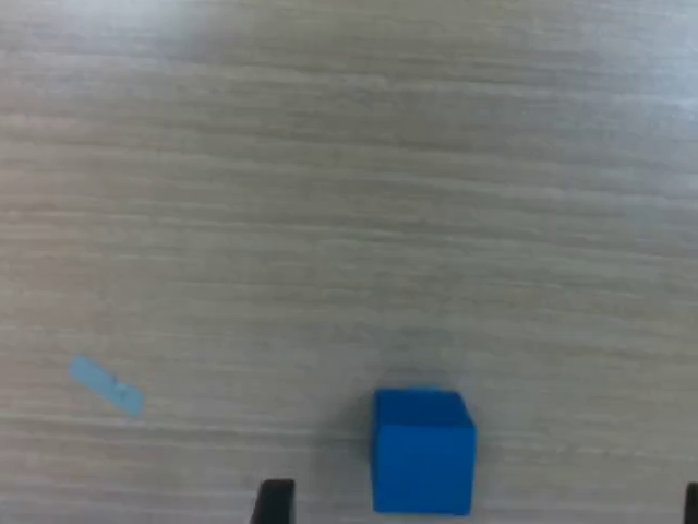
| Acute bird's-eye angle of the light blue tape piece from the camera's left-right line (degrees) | 36 degrees |
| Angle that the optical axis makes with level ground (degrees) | 79 degrees |
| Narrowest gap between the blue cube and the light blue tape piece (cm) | 6.7 cm |
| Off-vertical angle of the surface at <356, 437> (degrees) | 90 degrees |
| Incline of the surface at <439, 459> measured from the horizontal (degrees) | 2 degrees |
